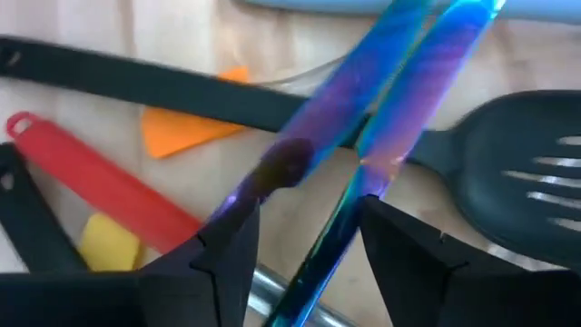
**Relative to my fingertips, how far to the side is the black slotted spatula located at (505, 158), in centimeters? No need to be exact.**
Just about 8 cm right.

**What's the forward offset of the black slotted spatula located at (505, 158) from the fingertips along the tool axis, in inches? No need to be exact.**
Still 1 in.

